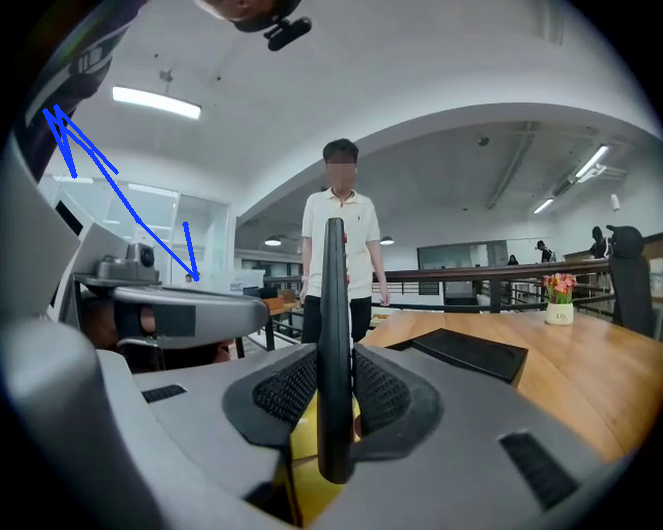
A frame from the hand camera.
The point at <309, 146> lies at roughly 5 ft from the camera.
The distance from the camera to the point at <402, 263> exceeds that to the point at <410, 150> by 12 ft.
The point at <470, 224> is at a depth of 15 ft.
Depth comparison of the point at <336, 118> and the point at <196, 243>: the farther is the point at <196, 243>.
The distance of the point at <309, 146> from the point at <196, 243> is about 9 ft.
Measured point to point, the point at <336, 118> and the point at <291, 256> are 19 ft apart.
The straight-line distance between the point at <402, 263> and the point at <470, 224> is 10 ft.
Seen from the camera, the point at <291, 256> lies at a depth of 22 ft.
